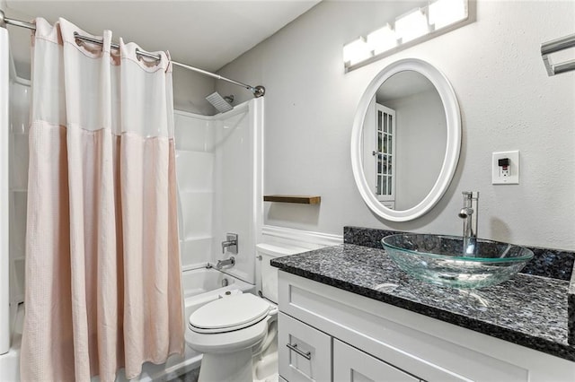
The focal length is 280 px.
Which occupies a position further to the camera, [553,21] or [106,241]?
[106,241]

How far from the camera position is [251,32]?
201 centimetres

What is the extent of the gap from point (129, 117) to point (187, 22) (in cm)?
88

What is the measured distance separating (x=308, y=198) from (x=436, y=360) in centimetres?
107

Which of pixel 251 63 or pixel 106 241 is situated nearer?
pixel 106 241

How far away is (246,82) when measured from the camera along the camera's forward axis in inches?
90.5

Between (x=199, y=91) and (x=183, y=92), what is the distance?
17 cm

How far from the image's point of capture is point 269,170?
2061mm

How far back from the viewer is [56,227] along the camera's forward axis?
1319mm

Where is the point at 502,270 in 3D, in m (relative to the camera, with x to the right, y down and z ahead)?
(0.58, 0.21, 0.74)

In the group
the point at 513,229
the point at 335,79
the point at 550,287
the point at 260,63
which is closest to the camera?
the point at 550,287

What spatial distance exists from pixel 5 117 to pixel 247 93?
1.49 meters

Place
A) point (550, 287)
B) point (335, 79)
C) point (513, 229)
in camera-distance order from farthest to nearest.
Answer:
point (335, 79), point (513, 229), point (550, 287)

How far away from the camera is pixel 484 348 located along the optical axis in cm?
62

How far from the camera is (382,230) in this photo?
4.42 feet

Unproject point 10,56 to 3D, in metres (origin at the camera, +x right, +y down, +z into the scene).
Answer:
(-1.44, -0.70, 1.43)

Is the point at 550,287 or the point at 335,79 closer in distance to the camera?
the point at 550,287

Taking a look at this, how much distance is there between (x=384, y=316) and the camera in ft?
2.61

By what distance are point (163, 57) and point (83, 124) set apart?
594 millimetres

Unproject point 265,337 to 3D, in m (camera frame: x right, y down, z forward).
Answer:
(-0.13, 0.88, 1.65)

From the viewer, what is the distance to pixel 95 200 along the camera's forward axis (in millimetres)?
1431

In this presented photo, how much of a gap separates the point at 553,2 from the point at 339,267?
1.18 meters

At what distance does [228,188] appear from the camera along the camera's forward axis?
2508 millimetres
